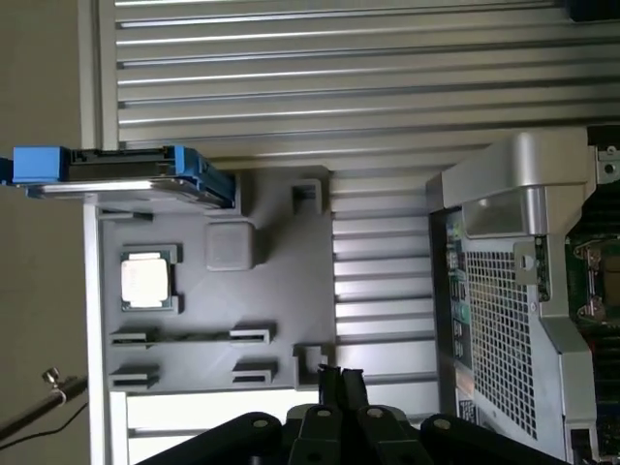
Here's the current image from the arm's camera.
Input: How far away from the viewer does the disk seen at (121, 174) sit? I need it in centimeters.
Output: Somewhere near 21.4 cm.
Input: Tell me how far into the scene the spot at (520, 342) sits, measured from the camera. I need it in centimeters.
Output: 23.1 cm.
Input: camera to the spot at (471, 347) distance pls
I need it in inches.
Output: Estimated at 12.1 in.
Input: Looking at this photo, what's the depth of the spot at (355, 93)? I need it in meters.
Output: Maybe 0.374 m.
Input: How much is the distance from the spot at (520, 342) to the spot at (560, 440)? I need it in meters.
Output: Just about 0.054 m.
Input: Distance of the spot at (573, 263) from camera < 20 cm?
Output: No.
